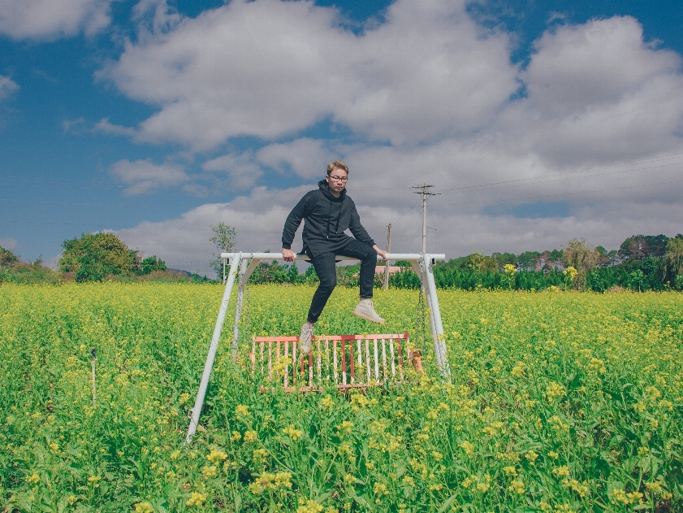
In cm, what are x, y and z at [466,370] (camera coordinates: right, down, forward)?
(137, 125, 501)

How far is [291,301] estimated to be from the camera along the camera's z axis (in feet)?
44.7

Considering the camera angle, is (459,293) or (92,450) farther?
(459,293)

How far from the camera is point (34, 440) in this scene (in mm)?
3699

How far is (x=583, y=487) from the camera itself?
2.26 meters

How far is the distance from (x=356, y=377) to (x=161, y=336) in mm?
4001

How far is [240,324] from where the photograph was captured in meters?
5.67

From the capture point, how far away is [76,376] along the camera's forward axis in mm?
4355

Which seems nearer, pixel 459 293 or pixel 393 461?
pixel 393 461

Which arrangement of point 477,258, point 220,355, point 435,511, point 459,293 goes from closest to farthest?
point 435,511
point 220,355
point 459,293
point 477,258

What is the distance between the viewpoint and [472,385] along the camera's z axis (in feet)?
17.5

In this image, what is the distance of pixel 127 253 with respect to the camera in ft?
207

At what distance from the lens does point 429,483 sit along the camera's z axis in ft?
8.56

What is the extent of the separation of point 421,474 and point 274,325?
576 centimetres

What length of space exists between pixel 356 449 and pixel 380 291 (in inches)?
668

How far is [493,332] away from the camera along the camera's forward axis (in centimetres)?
709

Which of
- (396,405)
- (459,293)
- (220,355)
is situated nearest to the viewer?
(396,405)

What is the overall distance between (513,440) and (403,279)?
94.2ft

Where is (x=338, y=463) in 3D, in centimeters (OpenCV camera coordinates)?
(-2, 124, 271)

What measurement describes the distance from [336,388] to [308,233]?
1673mm

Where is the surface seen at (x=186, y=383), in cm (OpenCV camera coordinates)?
(-184, 150, 531)

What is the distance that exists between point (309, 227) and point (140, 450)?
106 inches

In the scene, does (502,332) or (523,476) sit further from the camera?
(502,332)
